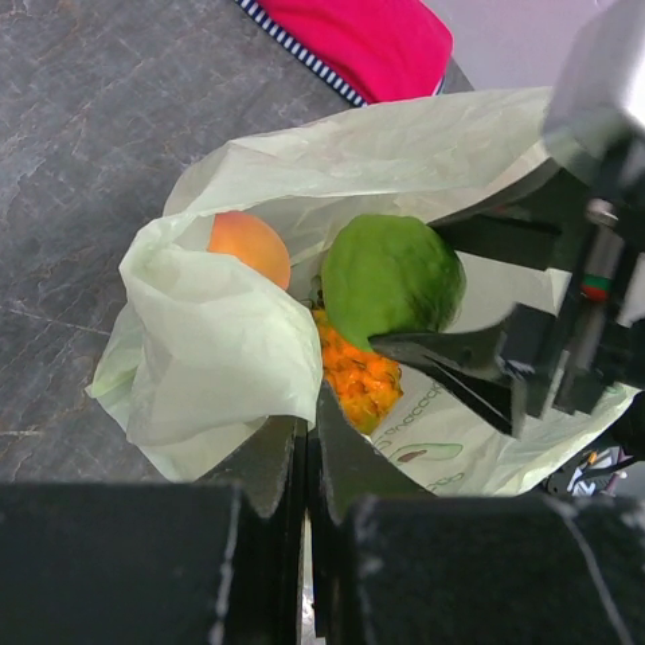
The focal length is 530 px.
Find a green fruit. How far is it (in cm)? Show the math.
Location: (391, 276)
Endpoints: (323, 294), (457, 257)
Apparent size = √((457 - 323)² + (294 - 257)²) = 139 px
True size ≈ 7.0 cm
Depth = focal length · true size / apparent size = 530 · 7.0 / 139 = 26.7 cm
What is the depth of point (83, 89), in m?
0.43
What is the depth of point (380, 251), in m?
0.25
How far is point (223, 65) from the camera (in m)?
0.51
